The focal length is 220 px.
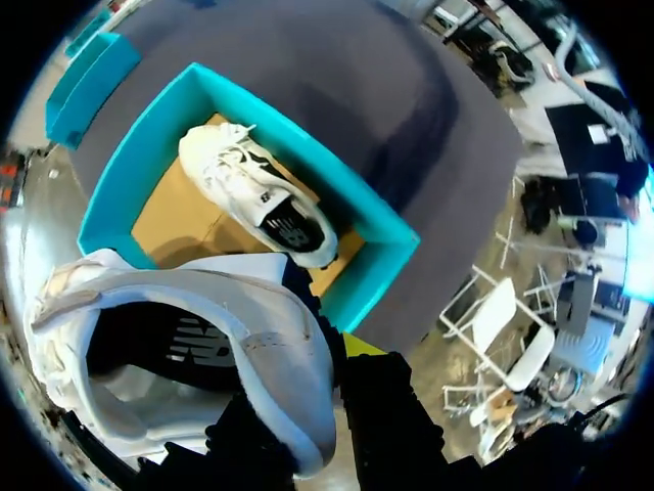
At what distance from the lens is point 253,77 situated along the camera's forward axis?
0.299 m

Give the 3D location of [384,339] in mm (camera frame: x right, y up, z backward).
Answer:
(115, -172, -385)

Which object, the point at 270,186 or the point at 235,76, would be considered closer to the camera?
the point at 270,186

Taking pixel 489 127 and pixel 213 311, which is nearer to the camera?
pixel 213 311

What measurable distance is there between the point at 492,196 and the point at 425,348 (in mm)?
1282

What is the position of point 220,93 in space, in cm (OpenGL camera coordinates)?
(-13.7, 20.4, -20.1)

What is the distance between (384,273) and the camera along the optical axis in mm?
231

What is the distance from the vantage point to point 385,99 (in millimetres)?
341

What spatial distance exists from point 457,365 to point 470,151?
1791 mm

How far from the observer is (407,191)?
0.363 meters

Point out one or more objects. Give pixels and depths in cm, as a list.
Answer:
- box (383, 231): 26.2 cm

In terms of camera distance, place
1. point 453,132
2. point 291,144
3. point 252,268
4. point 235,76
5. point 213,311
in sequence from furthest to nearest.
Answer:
point 453,132, point 235,76, point 291,144, point 252,268, point 213,311

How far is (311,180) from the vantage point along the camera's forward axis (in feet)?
0.962

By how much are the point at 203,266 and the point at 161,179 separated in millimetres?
308

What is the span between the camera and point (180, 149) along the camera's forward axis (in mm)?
241

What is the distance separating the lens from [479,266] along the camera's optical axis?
132.5 cm

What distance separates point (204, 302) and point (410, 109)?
1.541 feet

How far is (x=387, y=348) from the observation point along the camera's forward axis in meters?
0.389
